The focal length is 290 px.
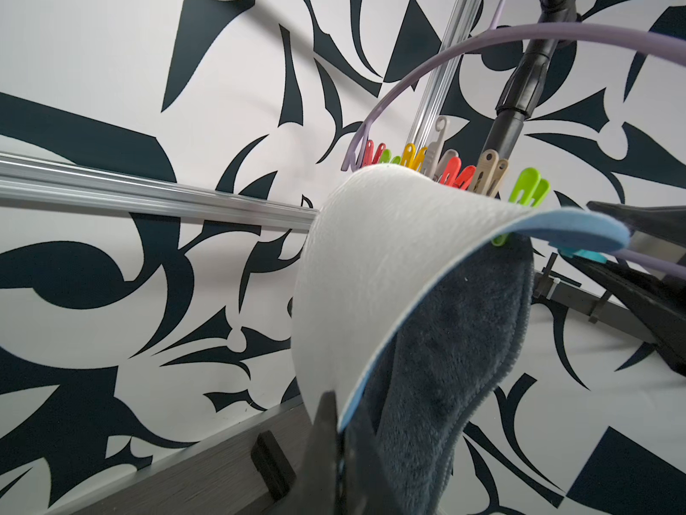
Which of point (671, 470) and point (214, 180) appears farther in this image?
point (671, 470)

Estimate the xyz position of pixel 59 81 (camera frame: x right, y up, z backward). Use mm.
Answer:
(-249, 144, -240)

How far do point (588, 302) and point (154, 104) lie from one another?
629 millimetres

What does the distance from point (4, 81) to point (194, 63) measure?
0.152 meters

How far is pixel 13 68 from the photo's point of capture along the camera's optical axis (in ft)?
0.719

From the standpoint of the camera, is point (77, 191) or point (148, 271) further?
point (148, 271)

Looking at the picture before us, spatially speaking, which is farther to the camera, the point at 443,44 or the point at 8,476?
the point at 443,44

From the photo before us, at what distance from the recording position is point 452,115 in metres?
0.617

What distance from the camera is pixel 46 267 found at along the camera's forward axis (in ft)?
0.940

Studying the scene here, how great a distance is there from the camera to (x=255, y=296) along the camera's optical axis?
50.7 centimetres

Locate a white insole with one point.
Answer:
(383,267)

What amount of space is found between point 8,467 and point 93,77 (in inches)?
16.37

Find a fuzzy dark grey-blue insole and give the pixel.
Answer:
(451,357)

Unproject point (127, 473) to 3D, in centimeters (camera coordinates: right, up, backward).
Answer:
(-33.0, -30.7, -44.0)

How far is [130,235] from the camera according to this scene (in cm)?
32.9

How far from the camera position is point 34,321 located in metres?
0.297

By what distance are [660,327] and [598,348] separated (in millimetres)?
383

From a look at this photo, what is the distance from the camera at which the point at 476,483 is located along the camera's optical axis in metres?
0.575

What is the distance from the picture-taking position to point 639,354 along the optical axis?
0.438 metres
